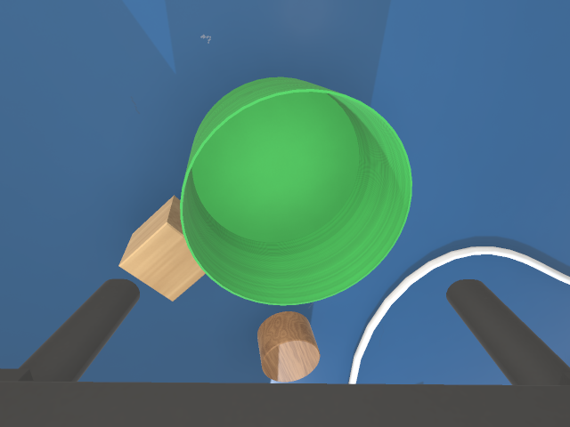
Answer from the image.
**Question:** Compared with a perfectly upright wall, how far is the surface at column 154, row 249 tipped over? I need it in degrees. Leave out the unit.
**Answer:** 90

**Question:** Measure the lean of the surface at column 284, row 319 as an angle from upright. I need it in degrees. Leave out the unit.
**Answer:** 0

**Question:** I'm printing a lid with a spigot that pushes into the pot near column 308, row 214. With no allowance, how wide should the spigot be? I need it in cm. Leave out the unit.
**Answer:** 10.4

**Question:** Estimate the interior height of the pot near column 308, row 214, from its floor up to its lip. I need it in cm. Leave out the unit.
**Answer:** 6.2

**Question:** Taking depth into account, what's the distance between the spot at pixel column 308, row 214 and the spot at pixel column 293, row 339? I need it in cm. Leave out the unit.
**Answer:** 8.9

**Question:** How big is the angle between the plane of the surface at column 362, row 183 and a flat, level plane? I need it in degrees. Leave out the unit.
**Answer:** 90

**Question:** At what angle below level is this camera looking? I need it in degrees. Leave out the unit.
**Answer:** 62

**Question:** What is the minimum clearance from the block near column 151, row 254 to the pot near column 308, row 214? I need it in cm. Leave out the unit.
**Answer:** 0.4

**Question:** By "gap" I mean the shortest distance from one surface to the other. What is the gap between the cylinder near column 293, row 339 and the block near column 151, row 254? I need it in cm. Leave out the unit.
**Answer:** 8.1

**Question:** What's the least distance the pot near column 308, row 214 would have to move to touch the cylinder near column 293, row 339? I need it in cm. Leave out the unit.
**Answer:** 6.3

